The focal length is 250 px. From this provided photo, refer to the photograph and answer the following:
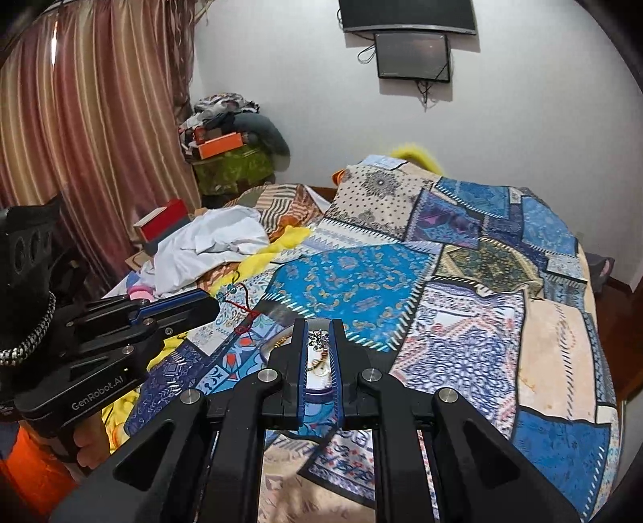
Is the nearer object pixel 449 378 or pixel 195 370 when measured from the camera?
pixel 449 378

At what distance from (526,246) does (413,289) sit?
41.1 cm

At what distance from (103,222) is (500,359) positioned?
1891mm

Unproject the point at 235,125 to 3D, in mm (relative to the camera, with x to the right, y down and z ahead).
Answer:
(-495, -900, 1351)

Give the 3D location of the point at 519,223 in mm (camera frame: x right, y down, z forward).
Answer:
(580, -121, 511)

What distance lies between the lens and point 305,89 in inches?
51.79

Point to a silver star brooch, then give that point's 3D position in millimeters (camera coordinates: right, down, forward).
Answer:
(318,340), at (6, 89, 289)

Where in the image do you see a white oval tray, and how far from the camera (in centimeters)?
[317, 374], 25.3 centimeters

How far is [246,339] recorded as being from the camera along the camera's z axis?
1.044 feet

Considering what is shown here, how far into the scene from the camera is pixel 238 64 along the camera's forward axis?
1.360m

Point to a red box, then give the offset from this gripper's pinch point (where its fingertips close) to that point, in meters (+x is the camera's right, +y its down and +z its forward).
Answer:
[165,221], offset (-0.723, -0.257, 0.917)

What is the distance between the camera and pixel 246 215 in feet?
3.311

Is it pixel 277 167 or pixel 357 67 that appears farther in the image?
pixel 277 167

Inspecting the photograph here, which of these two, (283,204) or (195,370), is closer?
(195,370)

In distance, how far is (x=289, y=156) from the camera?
1.707 metres

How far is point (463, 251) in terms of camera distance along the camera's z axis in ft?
1.405

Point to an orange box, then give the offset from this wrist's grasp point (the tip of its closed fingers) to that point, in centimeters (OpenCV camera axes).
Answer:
(221, 146), offset (-56.8, -77.6, 120.9)

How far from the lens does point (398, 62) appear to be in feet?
2.977

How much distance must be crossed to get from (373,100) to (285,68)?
640 mm

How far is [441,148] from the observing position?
116.4cm

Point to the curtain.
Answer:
(87,132)

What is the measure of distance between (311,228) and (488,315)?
0.503 meters
